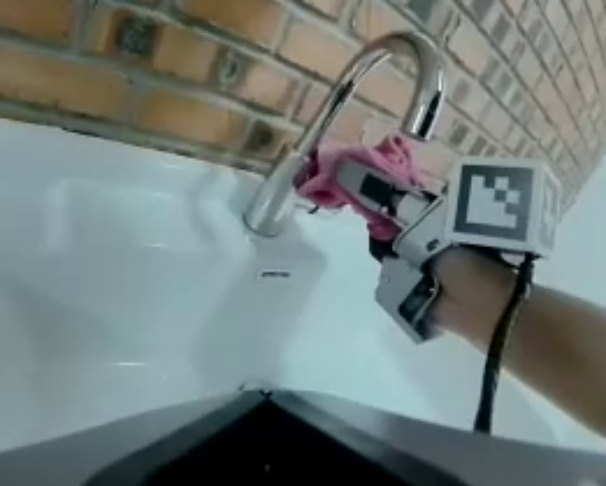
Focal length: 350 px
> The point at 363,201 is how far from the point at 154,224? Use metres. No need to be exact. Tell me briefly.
Close to 0.21 metres.
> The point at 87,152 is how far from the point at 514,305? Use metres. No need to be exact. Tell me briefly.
Close to 0.40 metres.
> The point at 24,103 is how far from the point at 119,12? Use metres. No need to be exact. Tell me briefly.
Close to 0.13 metres.
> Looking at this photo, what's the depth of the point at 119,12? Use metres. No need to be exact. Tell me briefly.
The point at 119,12 sits about 0.25 metres away.
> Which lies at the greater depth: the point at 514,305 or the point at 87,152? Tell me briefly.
I'd go with the point at 87,152.
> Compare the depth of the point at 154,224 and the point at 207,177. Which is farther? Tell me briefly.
It would be the point at 207,177.
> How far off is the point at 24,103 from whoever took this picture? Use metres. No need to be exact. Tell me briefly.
The depth is 0.25 metres.
